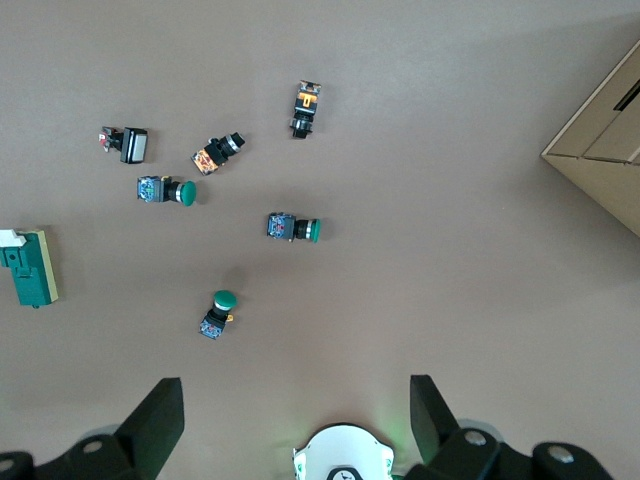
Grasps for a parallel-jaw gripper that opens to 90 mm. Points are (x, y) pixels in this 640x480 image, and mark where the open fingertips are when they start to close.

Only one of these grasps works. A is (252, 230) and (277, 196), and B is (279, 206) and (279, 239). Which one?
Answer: B

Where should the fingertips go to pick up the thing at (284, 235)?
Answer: [[291, 243], [297, 208]]

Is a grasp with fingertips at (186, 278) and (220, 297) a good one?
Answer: No

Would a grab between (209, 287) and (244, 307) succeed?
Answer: Yes

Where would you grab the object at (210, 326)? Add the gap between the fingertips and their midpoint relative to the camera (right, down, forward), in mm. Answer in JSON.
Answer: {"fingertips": [[207, 305], [234, 323]], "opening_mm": 53, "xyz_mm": [-170, 122, 648]}

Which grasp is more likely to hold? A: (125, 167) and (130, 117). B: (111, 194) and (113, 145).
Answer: A

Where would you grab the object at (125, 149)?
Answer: [[121, 121], [130, 169]]

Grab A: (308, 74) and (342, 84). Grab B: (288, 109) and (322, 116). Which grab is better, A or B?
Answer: B

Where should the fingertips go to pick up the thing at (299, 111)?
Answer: [[288, 106], [322, 115]]

